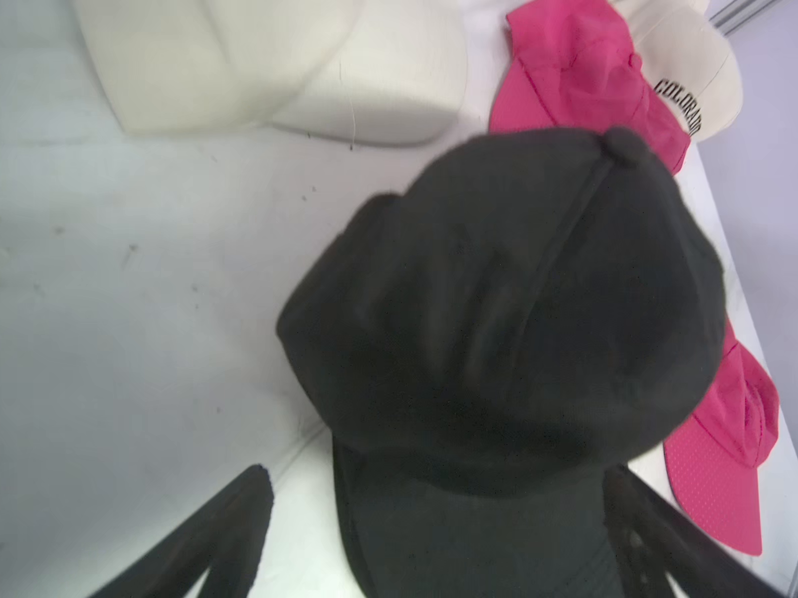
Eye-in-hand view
Question: to reach the black cap do the jaws go right?
Answer: yes

Question: how far is the black cap in front of gripper along the direction its pointing
Report lengths in centimetres.
Answer: 3.1

